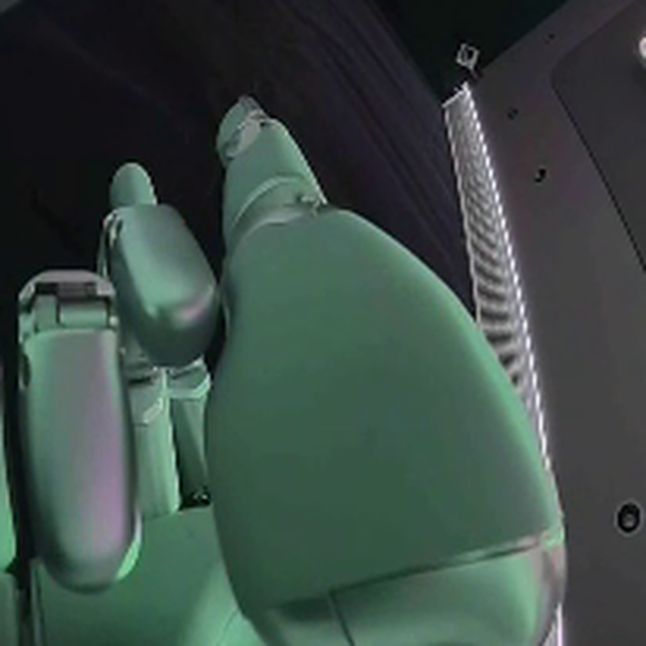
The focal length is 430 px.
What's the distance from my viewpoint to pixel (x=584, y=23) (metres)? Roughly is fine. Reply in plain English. It's 2.3 metres away.
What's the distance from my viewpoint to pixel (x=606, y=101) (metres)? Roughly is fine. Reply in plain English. It's 2.0 metres away.
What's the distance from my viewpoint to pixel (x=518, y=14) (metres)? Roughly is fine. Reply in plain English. It's 2.6 metres away.
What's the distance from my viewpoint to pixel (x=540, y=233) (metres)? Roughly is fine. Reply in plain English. It's 2.1 metres away.
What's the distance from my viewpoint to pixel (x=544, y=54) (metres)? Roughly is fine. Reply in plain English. It's 2.5 metres away.
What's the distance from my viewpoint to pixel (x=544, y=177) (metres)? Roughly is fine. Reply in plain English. It's 2.2 metres away.
